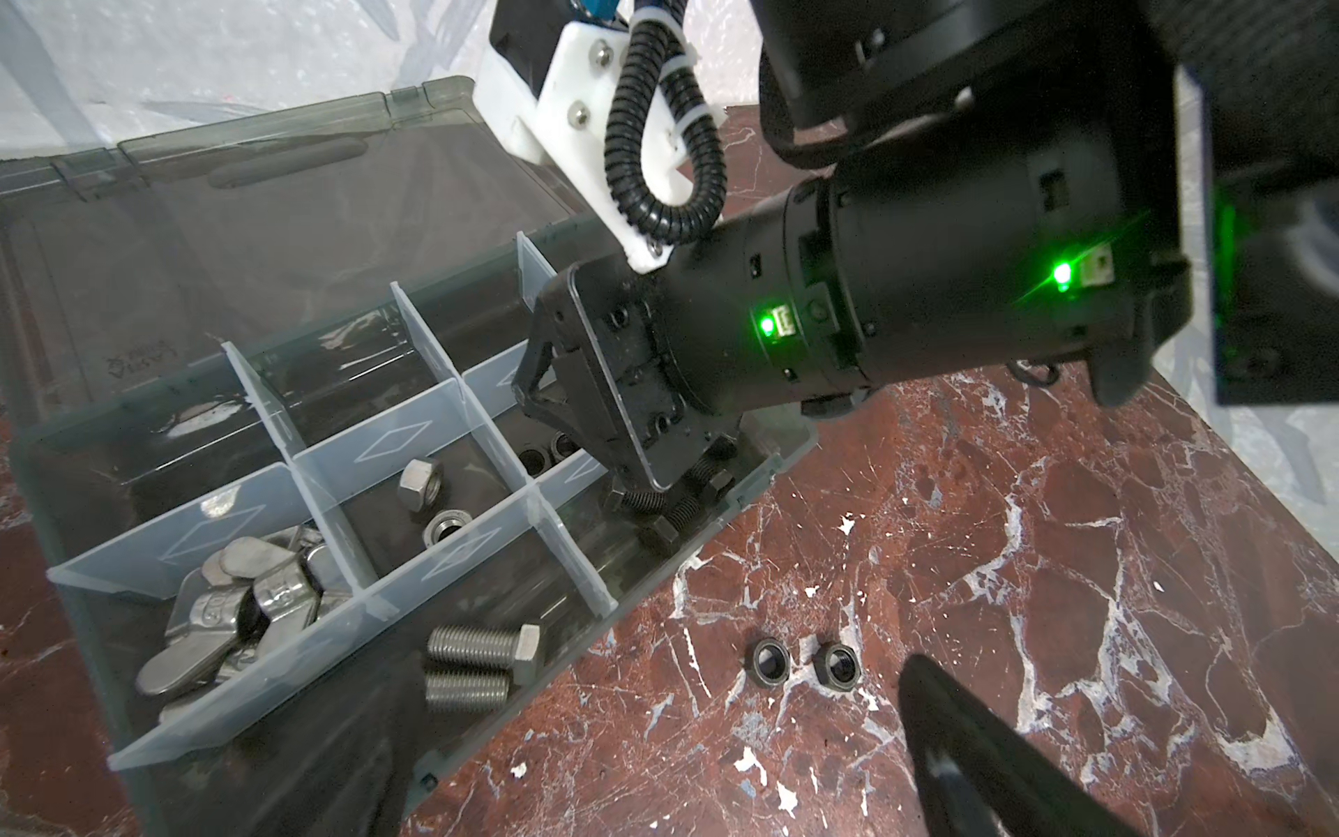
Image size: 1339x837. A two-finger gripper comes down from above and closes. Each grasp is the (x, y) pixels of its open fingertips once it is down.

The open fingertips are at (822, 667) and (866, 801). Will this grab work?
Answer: No

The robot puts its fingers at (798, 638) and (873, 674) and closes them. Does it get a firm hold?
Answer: Yes

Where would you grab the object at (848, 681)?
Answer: [[824, 619], [844, 720]]

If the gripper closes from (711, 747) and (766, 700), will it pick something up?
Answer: No

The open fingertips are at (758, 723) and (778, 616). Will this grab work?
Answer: Yes

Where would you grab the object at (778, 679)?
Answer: [[757, 619], [773, 714]]

